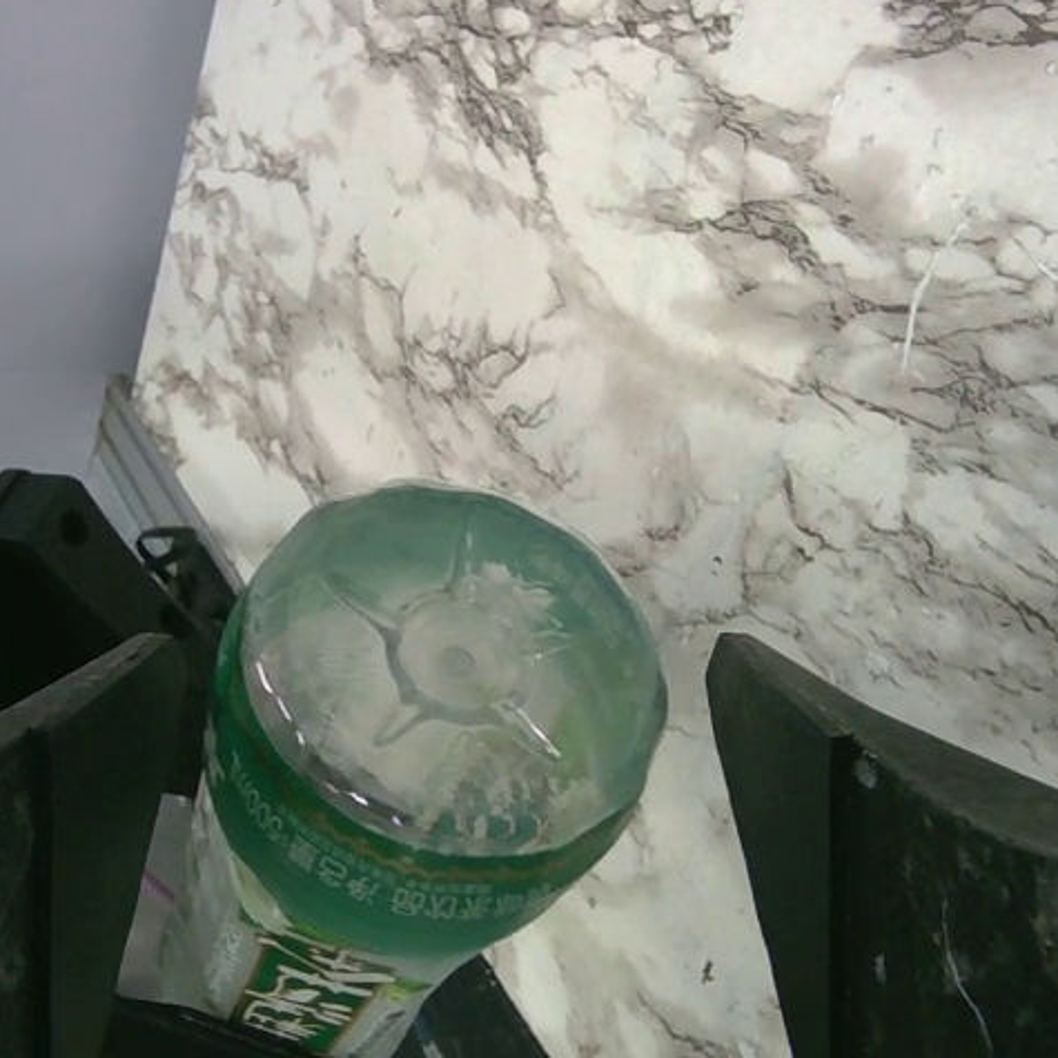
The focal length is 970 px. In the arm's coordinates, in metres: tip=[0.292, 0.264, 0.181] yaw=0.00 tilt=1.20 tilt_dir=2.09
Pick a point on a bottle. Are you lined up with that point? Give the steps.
Bottle: pixel (439, 702)
Going straight down, the gripper lands at: (439, 648)
Error right in the picture ≈ 0.020 m
Error up in the picture ≈ -0.006 m
Picture right, in the arm's axes = (cos(yaw), sin(yaw)) = (cos(0.00), sin(0.00)) = (1.000, 0.000)
Picture up, in the arm's axes = (-sin(yaw), cos(yaw)) = (0.000, 1.000)
Move = error right * picture right + error up * picture up = 0.020 * (1.000, 0.000) + (-0.006) * (0.000, 1.000) = (0.020, -0.006) m
Target = tip + move = (0.292, 0.264) + (0.020, -0.006) = (0.312, 0.258) m
Length of the move = sqrt(0.020^2 + (-0.006)^2) = 0.021 m
Lined up (within 0.02 m)? 0.021 >= 0.02, so no
